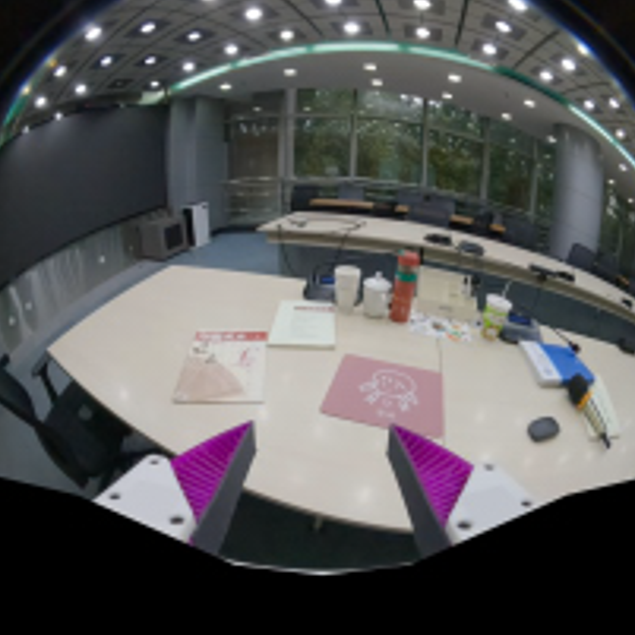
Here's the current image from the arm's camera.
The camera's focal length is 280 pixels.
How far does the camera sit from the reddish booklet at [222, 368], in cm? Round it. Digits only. 65
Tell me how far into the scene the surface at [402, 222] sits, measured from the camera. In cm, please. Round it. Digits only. 249
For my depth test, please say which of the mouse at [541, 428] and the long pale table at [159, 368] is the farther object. long pale table
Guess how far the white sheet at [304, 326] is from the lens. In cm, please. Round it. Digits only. 81
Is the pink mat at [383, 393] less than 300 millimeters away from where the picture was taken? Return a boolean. False
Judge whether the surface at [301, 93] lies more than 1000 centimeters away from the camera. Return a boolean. False
